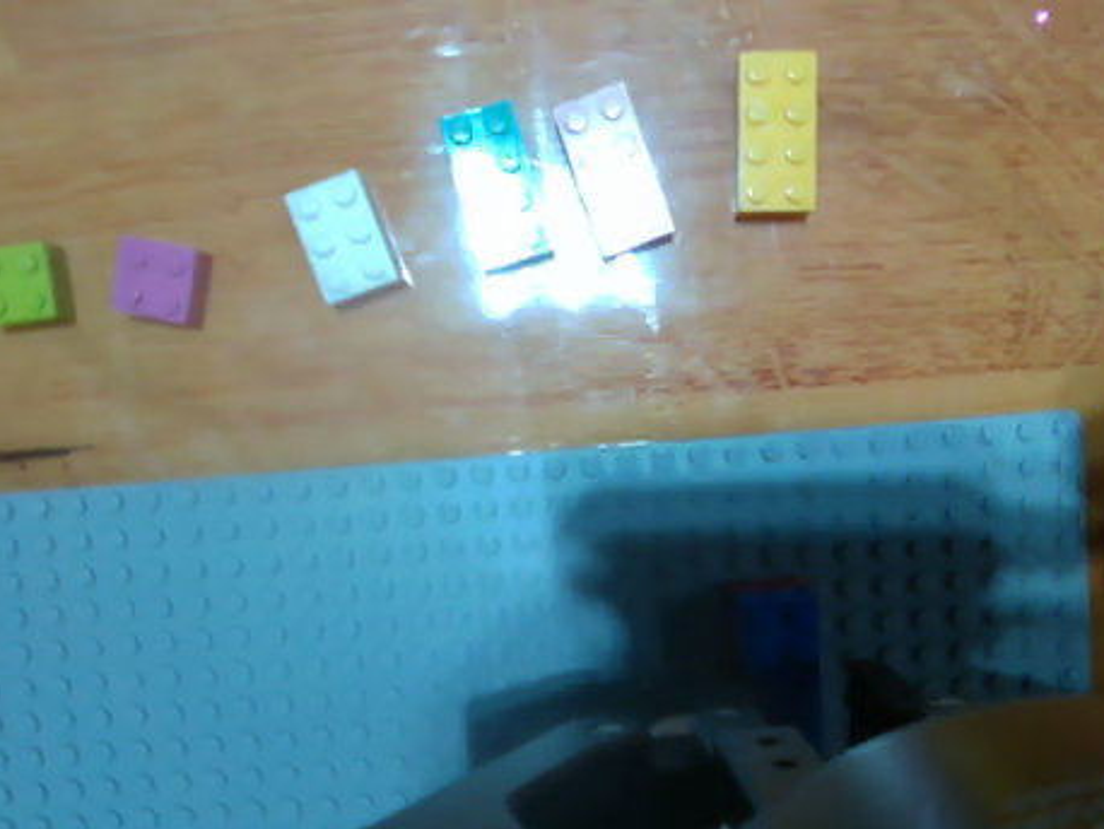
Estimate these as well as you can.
Prompt: Judging by the image, how wide do you think the yellow block near [777, 73] is?
Response: Looks like 1.6cm.

Prompt: The yellow block near [777, 73] — how long is it?
Response: 3.2cm end to end.

Prompt: Give the depth of the yellow block near [777, 73] relative to the camera.
Response: Approximately 22.7cm.

